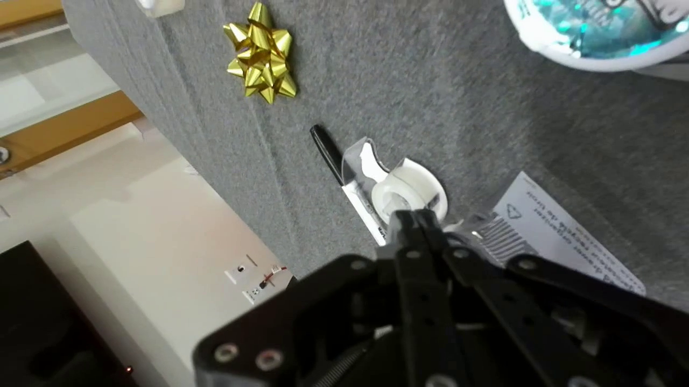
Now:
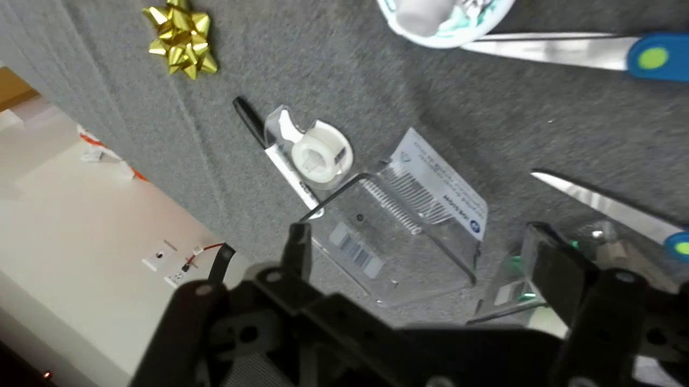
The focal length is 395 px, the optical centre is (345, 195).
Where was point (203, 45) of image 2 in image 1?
[281, 66]
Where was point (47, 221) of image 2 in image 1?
[149, 225]
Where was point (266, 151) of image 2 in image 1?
[343, 188]
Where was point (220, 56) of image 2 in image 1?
[301, 78]
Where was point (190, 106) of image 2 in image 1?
[267, 131]
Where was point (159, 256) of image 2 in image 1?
[240, 269]
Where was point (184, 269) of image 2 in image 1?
[261, 285]
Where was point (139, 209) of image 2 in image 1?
[227, 221]
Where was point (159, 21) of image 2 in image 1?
[239, 39]
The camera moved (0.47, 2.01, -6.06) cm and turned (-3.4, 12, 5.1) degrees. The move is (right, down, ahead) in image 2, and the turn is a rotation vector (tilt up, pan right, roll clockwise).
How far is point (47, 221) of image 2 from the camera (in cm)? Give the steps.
In image 1: (149, 225)
Lens distortion: small
With the camera's turn undone = (149, 225) rotated by (3.4, -12, -5.1) degrees = (36, 228)
Shift in x = 36 - 47 = -11 px
Pixels from centre = 36 - 345 = -309 px
Depth = (focal length · move right - pixels from centre · move ahead) / shift = (395 · 0.47 - (-309) · (-6.06)) / (-11) = (185.65 - 1872.54) / (-11) = -1686.89 / (-11) = 153.4 cm
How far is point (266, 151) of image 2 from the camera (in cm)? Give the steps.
In image 1: (343, 188)
Lens distortion: small
With the camera's turn undone = (343, 188) rotated by (3.4, -12, -5.1) degrees = (257, 168)
Shift in y = 168 - 151 = 17 px
Pixels from centre = 168 - 195 = -27 px
Depth = (focal length · move down - pixels from centre · move ahead) / shift = (395 · 2.01 - (-27) · (-6.06)) / 17 = (793.95 - 163.62) / 17 = 630.33 / 17 = 37.1 cm
